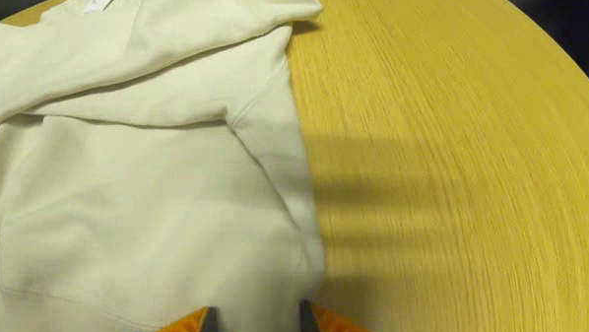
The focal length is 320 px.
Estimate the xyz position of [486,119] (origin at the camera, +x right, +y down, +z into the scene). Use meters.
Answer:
(0.152, -0.042, 0.215)

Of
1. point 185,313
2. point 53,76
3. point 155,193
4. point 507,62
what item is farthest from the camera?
point 507,62

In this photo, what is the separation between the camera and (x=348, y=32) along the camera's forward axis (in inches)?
10.62

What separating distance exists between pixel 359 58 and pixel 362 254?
178mm

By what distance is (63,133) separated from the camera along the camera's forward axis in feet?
0.59

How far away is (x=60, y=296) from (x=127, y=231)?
61 mm

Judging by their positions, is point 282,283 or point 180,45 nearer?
point 282,283

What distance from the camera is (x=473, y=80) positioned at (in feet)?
0.79

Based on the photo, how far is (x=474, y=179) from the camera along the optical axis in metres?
0.18

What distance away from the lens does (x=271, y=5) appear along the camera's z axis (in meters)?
0.25

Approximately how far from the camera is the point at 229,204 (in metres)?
0.17

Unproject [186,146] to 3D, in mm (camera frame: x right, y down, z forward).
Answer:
(-66, -14, 187)

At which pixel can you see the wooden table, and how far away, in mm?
(475, 152), 197 mm

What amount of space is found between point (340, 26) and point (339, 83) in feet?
0.31

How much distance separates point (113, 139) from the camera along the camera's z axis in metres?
0.19

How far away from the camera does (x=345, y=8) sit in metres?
0.30

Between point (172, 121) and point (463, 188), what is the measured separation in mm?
194

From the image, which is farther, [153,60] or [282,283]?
[153,60]
